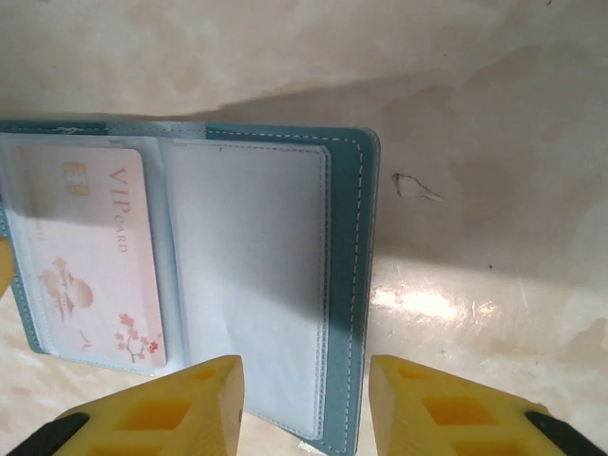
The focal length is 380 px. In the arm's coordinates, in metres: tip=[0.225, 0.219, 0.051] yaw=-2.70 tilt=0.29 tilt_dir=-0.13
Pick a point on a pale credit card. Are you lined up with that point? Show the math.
Pale credit card: pixel (83, 218)
Spot straight below the gripper: (322, 330)
Gap right in the image ≈ -0.091 m
Gap up in the image ≈ 0.027 m
Image right, in the arm's axes = (cos(yaw), sin(yaw)) = (cos(-2.70), sin(-2.70)) = (-0.904, -0.427)
Image up, in the arm's axes = (-sin(yaw), cos(yaw)) = (0.427, -0.904)
Move = gap right × image right + gap up × image up = -0.091 × (-0.904, -0.427) + 0.027 × (0.427, -0.904) = (0.094, 0.014) m
Target = tip + move = (0.225, 0.219) + (0.094, 0.014) = (0.319, 0.233) m
Length of the move = √(0.094² + 0.014²) = 0.095 m
Lined up (within 0.02 m)? 0.095 ≥ 0.02, so no
